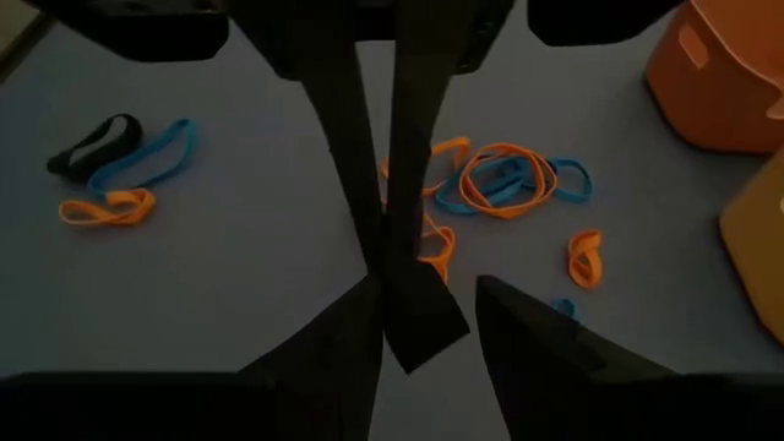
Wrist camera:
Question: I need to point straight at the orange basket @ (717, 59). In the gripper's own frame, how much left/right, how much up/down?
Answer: 234 millimeters right, 66 millimeters up

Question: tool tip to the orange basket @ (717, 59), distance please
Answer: 335 millimeters

